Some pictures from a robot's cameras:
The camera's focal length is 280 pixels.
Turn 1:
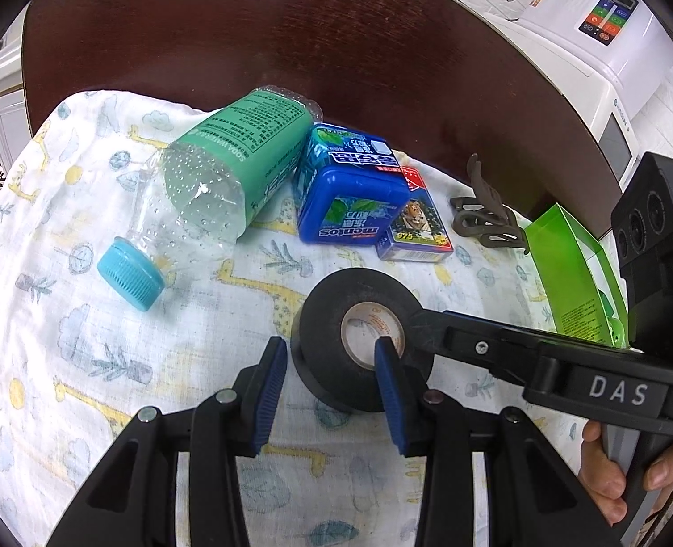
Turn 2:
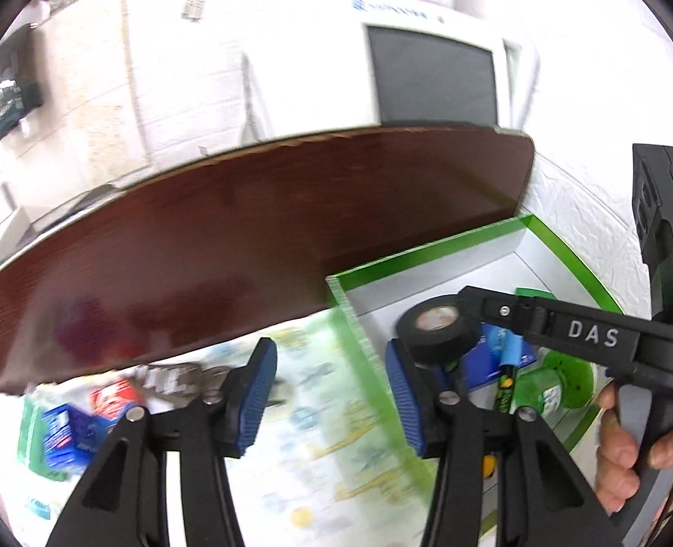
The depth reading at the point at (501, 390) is 180 mm.
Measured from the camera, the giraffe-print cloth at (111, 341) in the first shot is 90 mm away.
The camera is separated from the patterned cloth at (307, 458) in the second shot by 179 mm.
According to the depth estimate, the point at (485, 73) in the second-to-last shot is 142 mm from the camera.
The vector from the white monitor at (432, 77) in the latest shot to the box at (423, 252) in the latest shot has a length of 162 mm.
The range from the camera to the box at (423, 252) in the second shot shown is 241 mm.
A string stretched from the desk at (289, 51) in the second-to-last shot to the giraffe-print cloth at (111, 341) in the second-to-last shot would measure 194 mm.
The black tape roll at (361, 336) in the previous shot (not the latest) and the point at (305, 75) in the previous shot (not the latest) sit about 169 mm from each other.
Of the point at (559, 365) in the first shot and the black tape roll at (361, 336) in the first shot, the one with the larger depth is the black tape roll at (361, 336) in the first shot.
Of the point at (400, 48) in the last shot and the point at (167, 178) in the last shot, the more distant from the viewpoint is the point at (400, 48) in the last shot.
